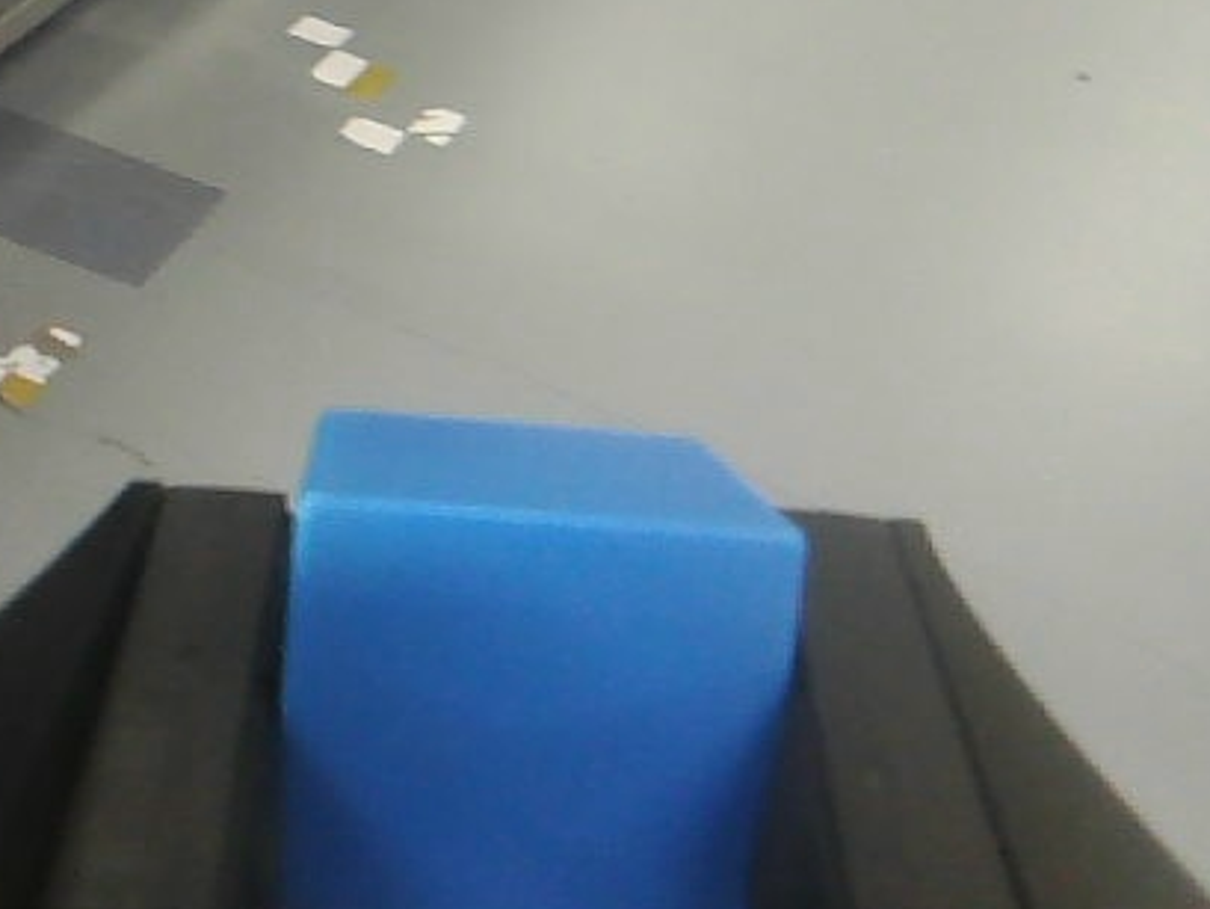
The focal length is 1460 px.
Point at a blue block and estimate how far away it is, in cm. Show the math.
Position in the image: (545, 620)
Endpoints: (285, 695), (777, 733)
Span in pixels = √((777 − 285)² + (733 − 695)²) = 493 px
Physical span ≈ 3.4 cm
Distance from the camera = focal length × physical span / span in pixels = 1460 × 3.4 / 493 = 10.1 cm
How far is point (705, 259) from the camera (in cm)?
156.6
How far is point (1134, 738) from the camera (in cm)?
127.3
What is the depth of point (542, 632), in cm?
10.1
